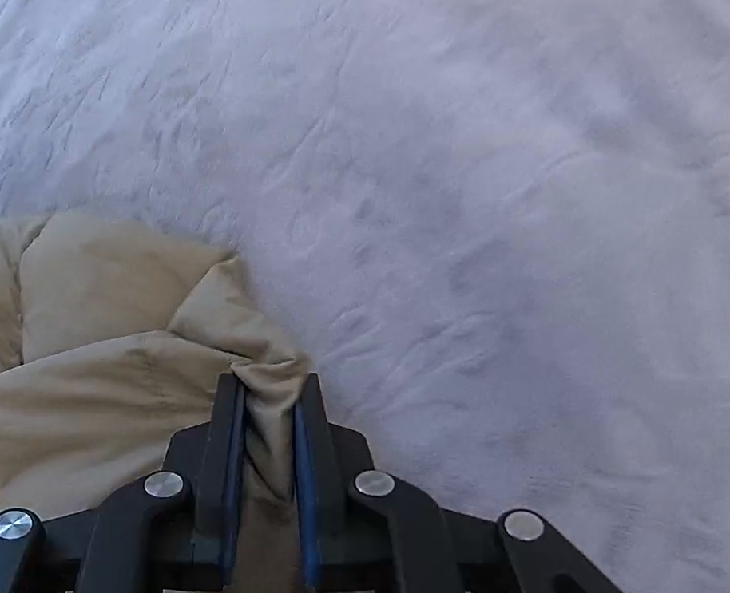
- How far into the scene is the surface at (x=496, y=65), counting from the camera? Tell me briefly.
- Maybe 0.162 m.
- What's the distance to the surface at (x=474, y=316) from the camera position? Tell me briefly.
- The surface at (x=474, y=316) sits about 0.138 m away.
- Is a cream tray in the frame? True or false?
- false
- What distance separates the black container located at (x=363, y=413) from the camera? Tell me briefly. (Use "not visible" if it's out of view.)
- not visible
